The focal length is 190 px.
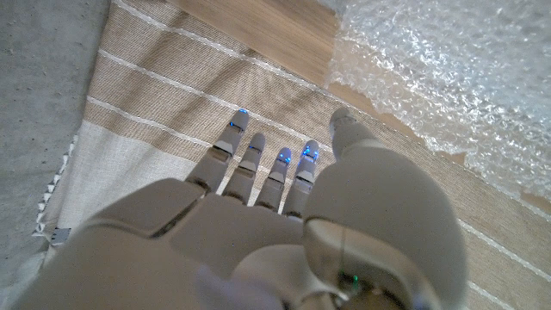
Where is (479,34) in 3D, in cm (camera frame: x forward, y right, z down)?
(12.8, 13.5, -7.8)

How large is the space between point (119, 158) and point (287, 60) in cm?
48.9

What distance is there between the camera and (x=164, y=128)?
19.11 inches

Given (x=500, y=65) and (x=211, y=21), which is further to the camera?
(x=211, y=21)

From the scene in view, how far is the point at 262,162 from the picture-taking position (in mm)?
482

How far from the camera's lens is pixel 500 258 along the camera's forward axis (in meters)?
0.467

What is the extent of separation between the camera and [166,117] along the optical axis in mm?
480

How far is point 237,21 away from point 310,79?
17.1 cm

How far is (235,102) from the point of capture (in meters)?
0.464

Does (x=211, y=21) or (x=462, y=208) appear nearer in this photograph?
(x=211, y=21)

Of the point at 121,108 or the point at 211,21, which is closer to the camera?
the point at 211,21

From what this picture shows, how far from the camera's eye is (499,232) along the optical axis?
45.8cm

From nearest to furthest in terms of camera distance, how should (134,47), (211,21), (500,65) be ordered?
1. (500,65)
2. (211,21)
3. (134,47)

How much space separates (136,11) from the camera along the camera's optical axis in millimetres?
434

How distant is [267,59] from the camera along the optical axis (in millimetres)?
440

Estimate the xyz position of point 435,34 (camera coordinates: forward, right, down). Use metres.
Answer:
(0.145, 0.118, -0.089)

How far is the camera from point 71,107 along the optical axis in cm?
48.4

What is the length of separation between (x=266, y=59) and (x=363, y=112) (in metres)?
0.247

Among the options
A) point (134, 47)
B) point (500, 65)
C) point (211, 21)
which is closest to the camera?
point (500, 65)

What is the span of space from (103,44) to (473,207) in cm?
94.2

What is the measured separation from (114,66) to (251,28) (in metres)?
0.375

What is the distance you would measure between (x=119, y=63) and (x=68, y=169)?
0.312 m

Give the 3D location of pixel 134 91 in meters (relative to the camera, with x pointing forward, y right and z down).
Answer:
(0.469, -0.353, -0.159)
